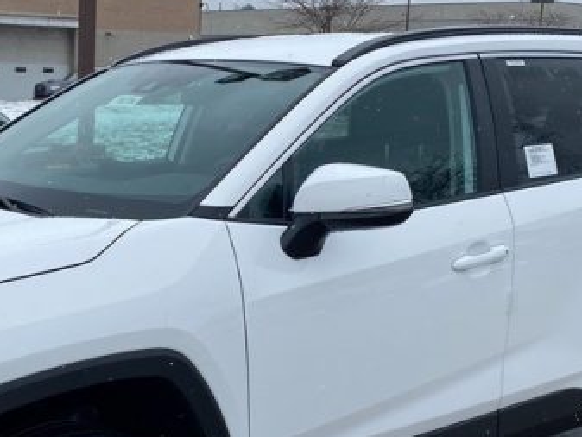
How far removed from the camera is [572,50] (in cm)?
414

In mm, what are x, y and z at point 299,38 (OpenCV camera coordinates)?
(24, -635, 3778)

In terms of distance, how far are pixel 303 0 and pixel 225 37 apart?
33.2 m

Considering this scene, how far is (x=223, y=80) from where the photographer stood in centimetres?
350

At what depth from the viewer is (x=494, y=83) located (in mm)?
3729

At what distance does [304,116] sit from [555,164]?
1.16 meters

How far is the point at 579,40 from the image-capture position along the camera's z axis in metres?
4.23

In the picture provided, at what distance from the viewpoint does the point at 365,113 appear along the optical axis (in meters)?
3.33

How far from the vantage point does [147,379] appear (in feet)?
8.51

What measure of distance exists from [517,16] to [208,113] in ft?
155

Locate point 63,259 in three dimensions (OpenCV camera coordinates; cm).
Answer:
(-56, 10, 251)

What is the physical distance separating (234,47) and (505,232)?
45.3 inches

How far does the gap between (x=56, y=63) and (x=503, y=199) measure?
44.1m

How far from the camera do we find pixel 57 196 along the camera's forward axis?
10.1 feet

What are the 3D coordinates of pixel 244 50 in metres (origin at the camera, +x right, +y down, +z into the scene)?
(-0.17, -0.59, 3.71)

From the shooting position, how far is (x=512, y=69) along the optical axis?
3.83 meters

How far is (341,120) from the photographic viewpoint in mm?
3238
